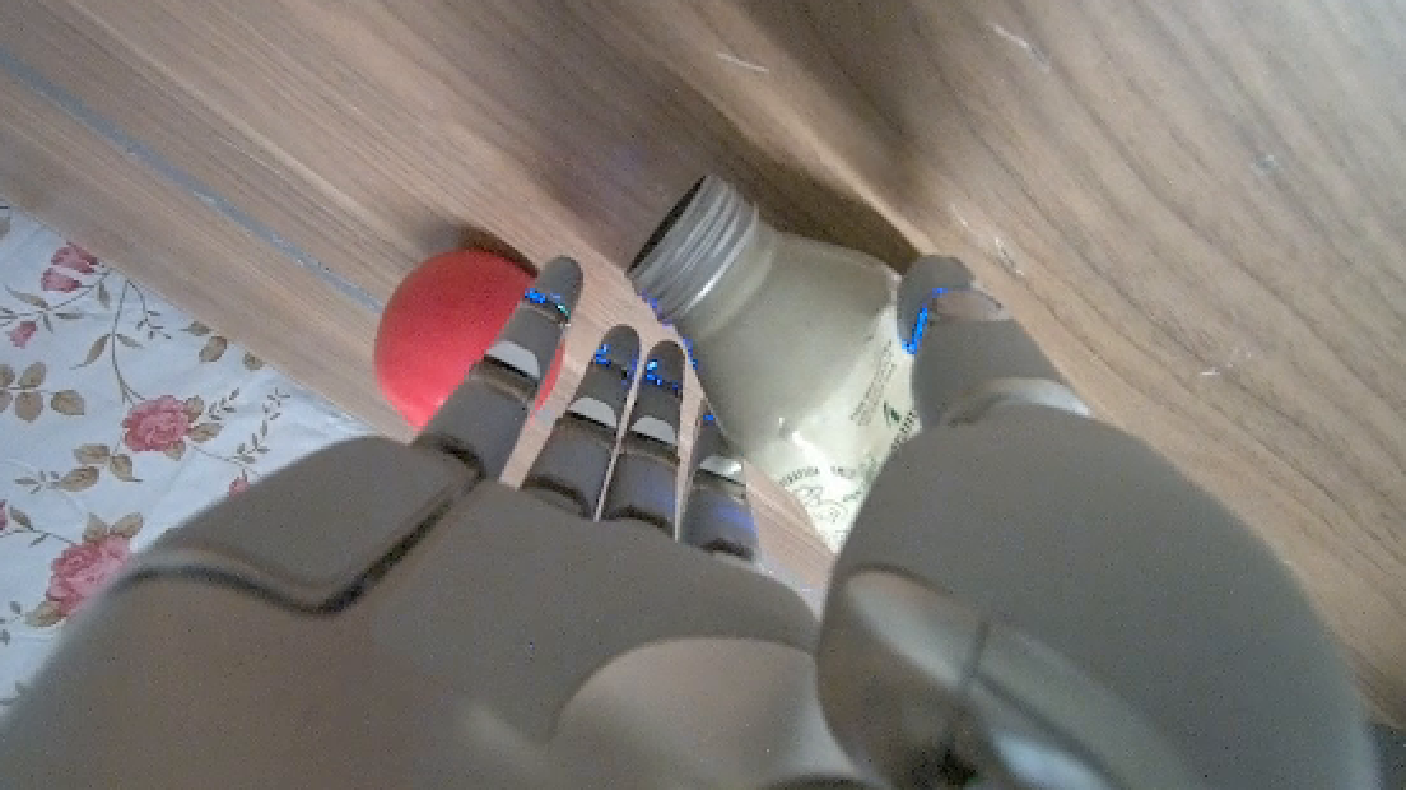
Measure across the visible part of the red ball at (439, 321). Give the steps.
True size ≈ 6.6 cm
Endpoints: (383, 392), (492, 255)
Apparent size = √((492 − 383)² + (392 − 255)²) = 175 px
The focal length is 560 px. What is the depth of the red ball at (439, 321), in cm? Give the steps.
Distance from the camera = focal length × true size / apparent size = 560 × 6.6 / 175 = 21.1 cm
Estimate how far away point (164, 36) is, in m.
0.225
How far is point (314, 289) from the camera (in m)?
0.345
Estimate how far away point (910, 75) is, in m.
0.131
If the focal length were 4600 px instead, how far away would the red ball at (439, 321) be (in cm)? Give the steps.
Distance from the camera = focal length × true size / apparent size = 4600 × 6.6 / 175 = 173.5 cm
